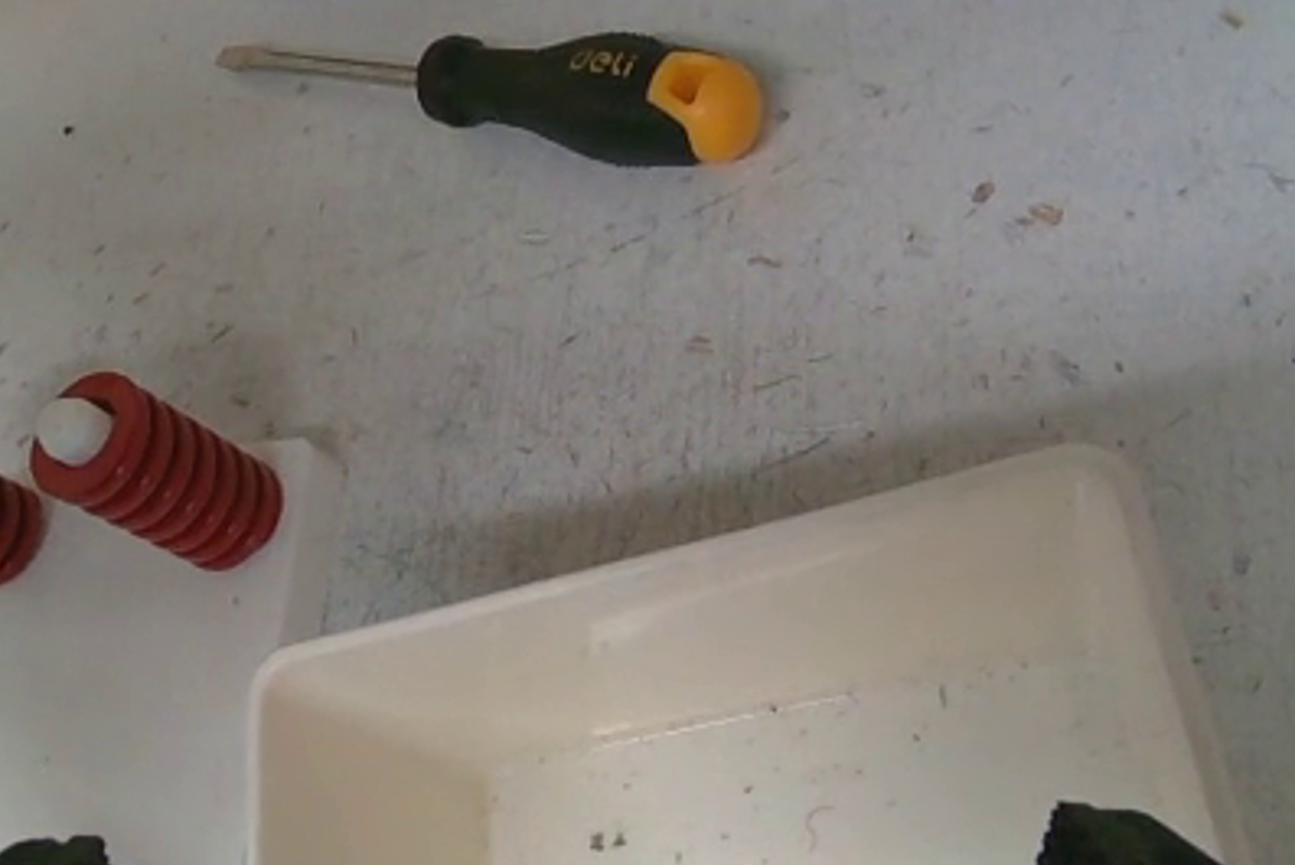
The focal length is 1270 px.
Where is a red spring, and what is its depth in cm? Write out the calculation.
Location: (174, 484)
Opposite edges: (128, 531), (193, 422)
Size in the image = √((193 - 128)² + (531 - 422)²) = 127 px
Actual size ≈ 2.8 cm
Depth = focal length · actual size / size in the image = 1270 · 2.8 / 127 = 28.0 cm
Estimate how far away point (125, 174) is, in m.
0.409
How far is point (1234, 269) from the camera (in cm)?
24.1
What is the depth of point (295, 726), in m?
0.221
